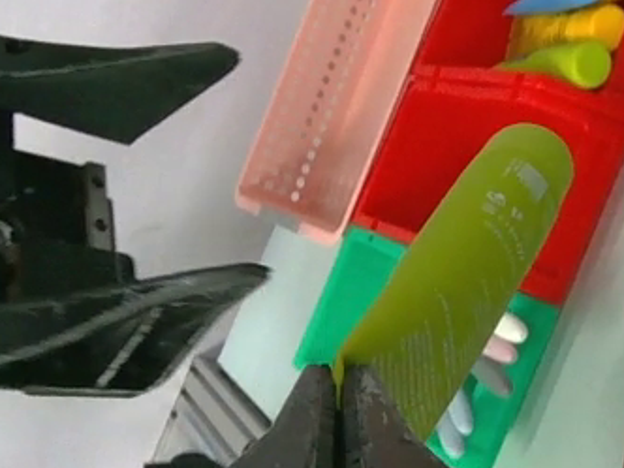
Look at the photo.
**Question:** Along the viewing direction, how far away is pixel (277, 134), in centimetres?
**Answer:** 80.7

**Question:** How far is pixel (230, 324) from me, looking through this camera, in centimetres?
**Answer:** 93.0

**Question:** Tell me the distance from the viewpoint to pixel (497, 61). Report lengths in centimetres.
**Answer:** 64.6

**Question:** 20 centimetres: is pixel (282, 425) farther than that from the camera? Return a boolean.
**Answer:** False

